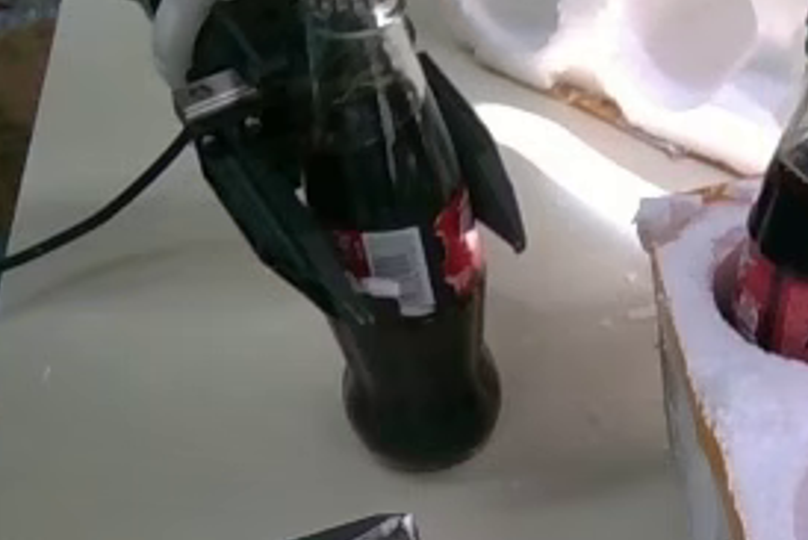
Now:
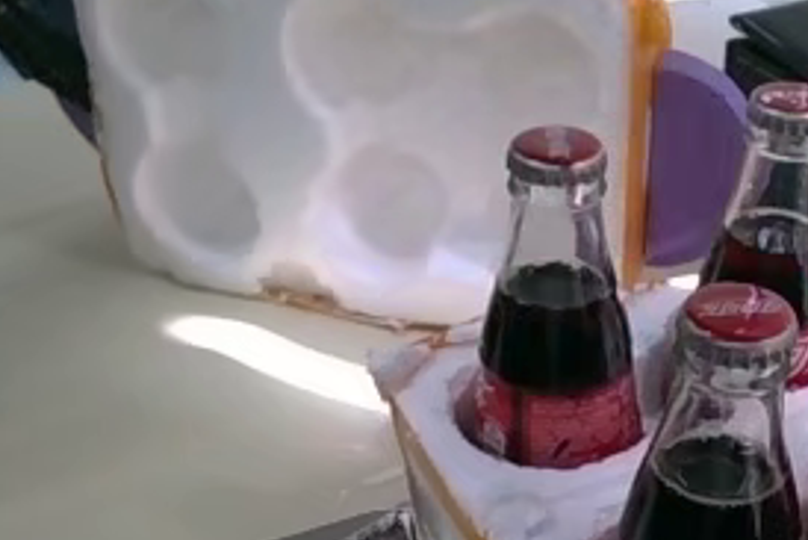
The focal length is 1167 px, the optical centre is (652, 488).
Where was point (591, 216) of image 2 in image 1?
out of view
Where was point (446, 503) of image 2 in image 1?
[683, 377]
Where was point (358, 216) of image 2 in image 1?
[668, 27]
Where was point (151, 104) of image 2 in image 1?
out of view
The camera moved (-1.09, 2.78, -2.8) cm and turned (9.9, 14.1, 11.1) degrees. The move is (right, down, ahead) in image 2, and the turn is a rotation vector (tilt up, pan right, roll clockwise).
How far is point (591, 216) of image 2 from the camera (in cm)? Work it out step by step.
Same point in image 1: out of view, so can't triangulate
Estimated depth ≈ 34.0 cm
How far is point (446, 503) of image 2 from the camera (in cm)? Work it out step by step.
Same point in image 1: (683, 377)
Lens distortion: small
Without the rotation = (683, 377) rotated by (-9.9, -14.1, -11.1) degrees = (390, 603)
Parallax in y = 603 - 503 = 100 px
Pixels from centre = 603 - 488 = 115 px
Depth = (focal length × move down - pixels from centre × move ahead) / parallax = (1167 × 2.78 - 115 × (-2.8)) / 100 = (3244.26 - (-322)) / 100 = 3566.26 / 100 = 35.7 cm
